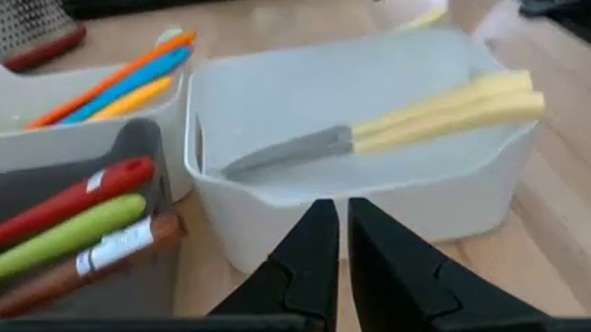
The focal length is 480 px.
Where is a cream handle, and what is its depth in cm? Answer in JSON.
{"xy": [518, 106], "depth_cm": 24.7}
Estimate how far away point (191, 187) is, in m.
0.35
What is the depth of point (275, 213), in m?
0.25
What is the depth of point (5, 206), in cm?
30.7
